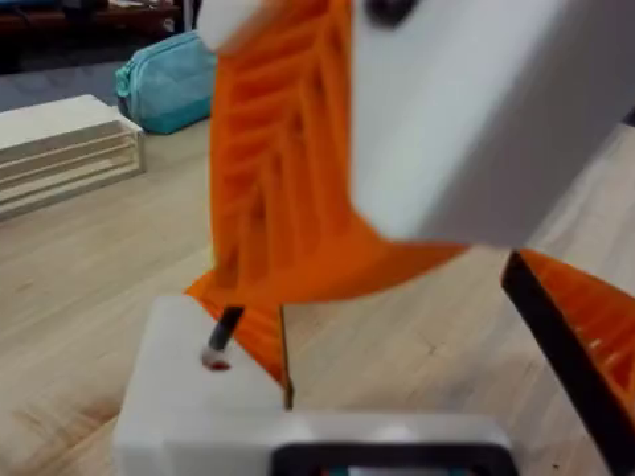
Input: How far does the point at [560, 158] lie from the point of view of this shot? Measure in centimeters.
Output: 7.9 centimeters
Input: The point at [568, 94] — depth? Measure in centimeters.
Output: 7.1 centimeters
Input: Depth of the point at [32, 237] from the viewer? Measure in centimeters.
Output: 41.3 centimeters
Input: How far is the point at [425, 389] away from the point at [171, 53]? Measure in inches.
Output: 19.2 inches
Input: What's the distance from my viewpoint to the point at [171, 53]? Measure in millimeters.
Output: 590 millimeters
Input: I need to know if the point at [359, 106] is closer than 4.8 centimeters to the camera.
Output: No
